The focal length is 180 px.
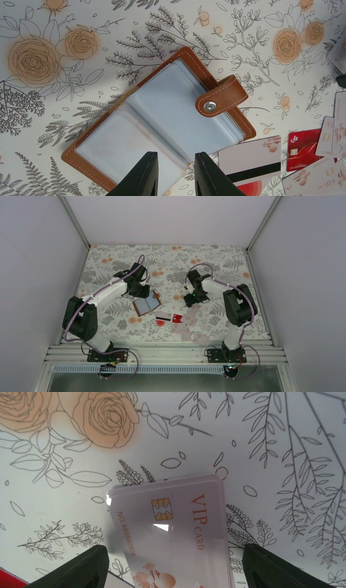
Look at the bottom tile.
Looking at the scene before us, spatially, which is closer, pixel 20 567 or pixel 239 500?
pixel 239 500

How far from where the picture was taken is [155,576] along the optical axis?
0.342 ft

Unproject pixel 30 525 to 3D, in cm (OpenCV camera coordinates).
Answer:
(-8.1, 1.9, 9.8)

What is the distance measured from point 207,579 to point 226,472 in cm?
6.5

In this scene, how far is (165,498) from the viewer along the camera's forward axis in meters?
0.085

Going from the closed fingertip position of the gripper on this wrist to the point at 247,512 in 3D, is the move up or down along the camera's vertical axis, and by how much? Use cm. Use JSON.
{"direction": "up", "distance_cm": 2.4}

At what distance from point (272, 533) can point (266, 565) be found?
22 mm

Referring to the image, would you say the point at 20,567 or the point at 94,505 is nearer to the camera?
the point at 94,505

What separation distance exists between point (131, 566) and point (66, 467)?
2.56 inches

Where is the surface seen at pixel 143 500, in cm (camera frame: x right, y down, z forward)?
(-1.5, 0.5, 8.7)

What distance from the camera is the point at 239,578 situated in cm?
10.2

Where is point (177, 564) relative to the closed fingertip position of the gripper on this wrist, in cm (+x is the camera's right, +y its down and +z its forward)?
(0.0, 0.7, 0.4)

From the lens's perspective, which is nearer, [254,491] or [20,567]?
[254,491]

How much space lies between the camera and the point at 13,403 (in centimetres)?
7.5

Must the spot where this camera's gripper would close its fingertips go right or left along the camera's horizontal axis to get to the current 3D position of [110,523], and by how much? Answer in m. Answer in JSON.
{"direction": "left", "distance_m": 0.036}

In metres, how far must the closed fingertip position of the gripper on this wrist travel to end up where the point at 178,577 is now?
0.019

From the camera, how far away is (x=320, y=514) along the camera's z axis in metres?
0.084

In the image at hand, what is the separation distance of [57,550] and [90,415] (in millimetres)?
81

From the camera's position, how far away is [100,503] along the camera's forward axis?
9.0 cm

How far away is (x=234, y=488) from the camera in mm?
82

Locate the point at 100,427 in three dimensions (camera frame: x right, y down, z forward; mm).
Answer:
(-32, -28, 76)

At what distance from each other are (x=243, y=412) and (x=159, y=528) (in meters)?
0.066

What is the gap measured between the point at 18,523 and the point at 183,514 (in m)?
0.094

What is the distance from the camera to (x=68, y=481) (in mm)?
87

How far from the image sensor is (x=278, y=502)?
0.273ft
